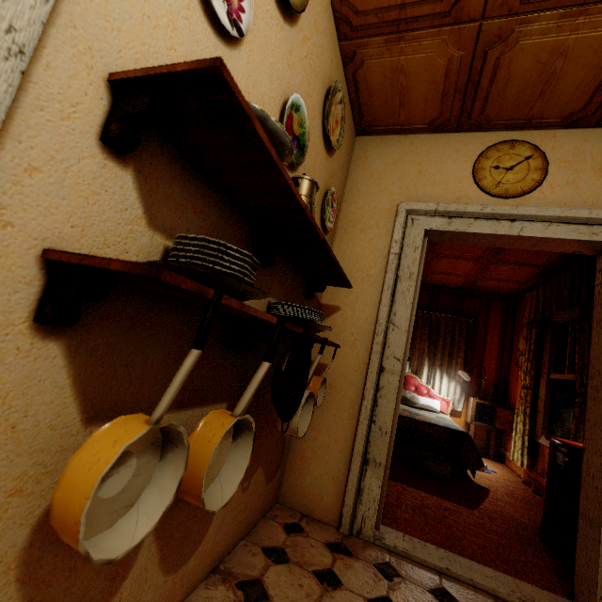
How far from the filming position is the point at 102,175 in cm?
65

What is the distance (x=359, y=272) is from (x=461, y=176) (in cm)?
101

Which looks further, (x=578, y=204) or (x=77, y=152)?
(x=578, y=204)

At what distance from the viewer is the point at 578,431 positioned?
9.25 feet

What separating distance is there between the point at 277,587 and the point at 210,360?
1.14 m

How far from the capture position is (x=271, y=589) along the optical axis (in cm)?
136

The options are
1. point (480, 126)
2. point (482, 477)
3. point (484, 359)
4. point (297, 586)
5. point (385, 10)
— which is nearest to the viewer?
point (297, 586)

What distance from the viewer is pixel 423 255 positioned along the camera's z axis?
2.28m

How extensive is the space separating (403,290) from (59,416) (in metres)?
1.99

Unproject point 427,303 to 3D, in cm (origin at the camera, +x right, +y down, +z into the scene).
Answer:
(257, 5, 611)

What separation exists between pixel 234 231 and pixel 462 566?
91.0 inches

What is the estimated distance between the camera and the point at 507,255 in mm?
4117

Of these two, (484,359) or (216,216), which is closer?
(216,216)

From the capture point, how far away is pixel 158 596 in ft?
3.47

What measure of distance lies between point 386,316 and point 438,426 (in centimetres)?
260

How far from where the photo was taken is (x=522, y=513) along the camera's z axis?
2.95 meters

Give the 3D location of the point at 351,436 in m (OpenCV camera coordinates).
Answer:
(0.34, 0.93, 2.05)

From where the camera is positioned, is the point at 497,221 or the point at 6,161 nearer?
the point at 6,161

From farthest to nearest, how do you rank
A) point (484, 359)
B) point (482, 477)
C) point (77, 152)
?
1. point (484, 359)
2. point (482, 477)
3. point (77, 152)

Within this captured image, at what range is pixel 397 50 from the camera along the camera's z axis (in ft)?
5.92

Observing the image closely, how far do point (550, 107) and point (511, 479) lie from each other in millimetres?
4407

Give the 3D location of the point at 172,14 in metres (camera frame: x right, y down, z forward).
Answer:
(-0.32, -0.72, 0.75)

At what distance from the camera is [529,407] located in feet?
13.2
